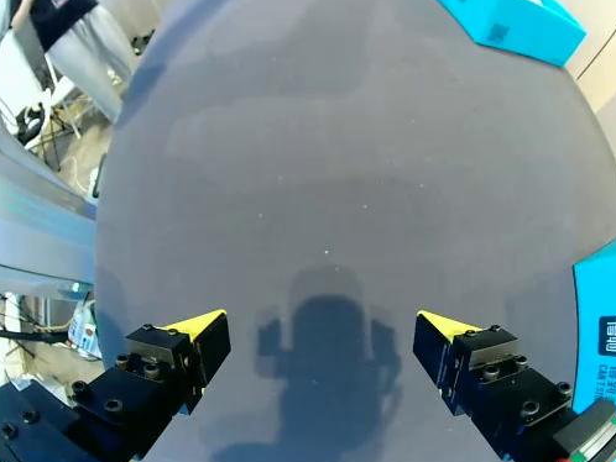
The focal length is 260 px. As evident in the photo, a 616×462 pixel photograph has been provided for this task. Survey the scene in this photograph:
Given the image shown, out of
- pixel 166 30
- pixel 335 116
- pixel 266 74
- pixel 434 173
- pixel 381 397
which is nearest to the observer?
pixel 381 397

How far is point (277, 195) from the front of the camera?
0.867 ft

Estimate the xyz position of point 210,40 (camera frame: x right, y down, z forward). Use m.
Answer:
(-0.178, -0.334, 0.345)

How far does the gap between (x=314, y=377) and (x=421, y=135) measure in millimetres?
286

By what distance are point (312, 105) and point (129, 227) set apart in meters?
0.274

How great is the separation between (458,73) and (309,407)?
47.3 centimetres

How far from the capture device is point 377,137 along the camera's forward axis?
10.67 inches

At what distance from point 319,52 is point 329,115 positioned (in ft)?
0.414

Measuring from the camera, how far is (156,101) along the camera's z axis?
318 millimetres

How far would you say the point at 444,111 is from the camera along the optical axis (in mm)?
274

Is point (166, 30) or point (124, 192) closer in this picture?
point (124, 192)

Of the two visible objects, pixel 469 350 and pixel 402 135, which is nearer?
pixel 469 350

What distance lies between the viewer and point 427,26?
32.0 cm

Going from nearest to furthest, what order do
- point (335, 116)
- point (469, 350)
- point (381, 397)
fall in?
point (469, 350)
point (381, 397)
point (335, 116)

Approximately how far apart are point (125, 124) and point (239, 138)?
0.225 m

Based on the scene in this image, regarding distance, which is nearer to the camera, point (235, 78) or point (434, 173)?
point (434, 173)

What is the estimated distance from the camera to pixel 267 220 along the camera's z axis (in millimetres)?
259

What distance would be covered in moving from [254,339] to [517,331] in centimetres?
28.9

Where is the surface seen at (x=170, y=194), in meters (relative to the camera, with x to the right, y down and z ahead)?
(-0.164, -0.042, 0.276)

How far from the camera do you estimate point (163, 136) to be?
0.980ft

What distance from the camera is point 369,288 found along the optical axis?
236 millimetres

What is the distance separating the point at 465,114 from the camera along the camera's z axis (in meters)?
0.271

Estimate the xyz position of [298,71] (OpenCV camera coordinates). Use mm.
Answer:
(-15, -216, 305)
